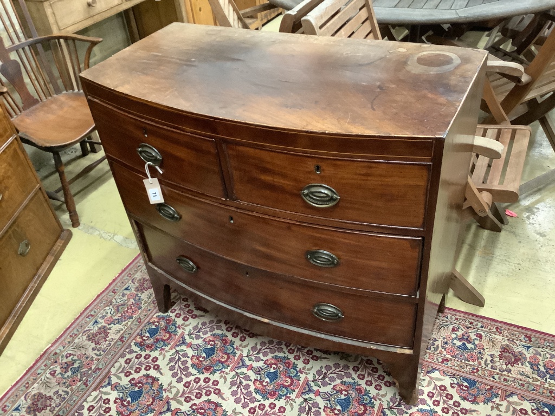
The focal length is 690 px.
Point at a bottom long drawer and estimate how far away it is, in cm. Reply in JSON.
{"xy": [284, 294], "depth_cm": 209.4}
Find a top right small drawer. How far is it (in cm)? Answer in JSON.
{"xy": [331, 186], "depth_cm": 172.6}
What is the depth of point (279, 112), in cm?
172.8
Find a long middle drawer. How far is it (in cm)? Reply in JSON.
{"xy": [280, 240], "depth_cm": 192.0}
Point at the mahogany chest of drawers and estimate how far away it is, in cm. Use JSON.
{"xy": [295, 179], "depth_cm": 175.7}
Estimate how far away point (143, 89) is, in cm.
189.0
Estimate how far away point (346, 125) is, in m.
1.648
